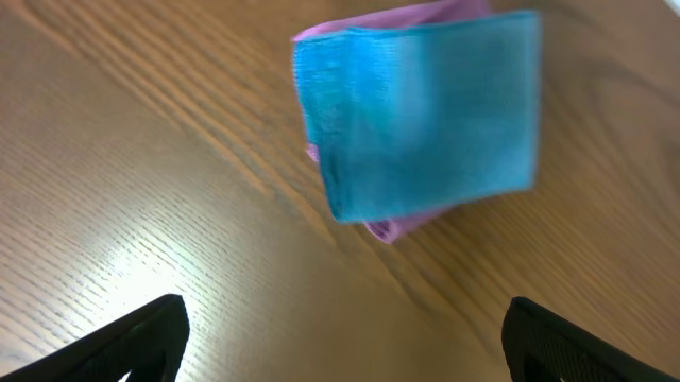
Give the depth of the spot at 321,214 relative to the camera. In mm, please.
262
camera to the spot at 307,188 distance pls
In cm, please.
25.9
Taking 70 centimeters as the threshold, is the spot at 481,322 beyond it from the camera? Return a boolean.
False
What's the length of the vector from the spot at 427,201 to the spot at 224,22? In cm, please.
18.9
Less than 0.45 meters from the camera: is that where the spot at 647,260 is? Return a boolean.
True
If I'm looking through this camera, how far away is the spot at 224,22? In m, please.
0.244
